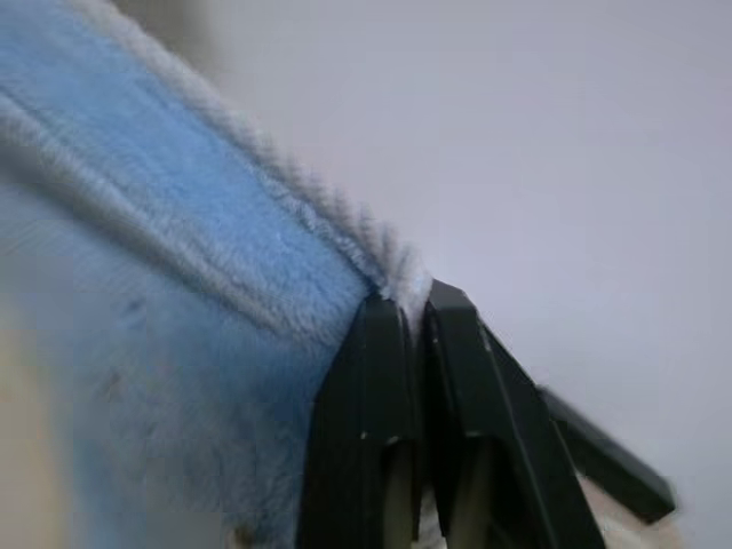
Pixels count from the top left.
How far away from the viewer does the spot at pixel (236,173) sit?
A. 0.093 metres B. 0.232 metres C. 0.366 metres D. 0.146 metres
Answer: A
0.15 metres: is the spot at pixel (466,514) farther than that from the camera?
A. No B. Yes
Answer: A
Distance, the spot at pixel (174,101) to the spot at pixel (135,126)?
Answer: 0.009 metres
Nearer to camera: the spot at pixel (102,279), or the spot at pixel (174,101)?
A. the spot at pixel (102,279) B. the spot at pixel (174,101)
Answer: B
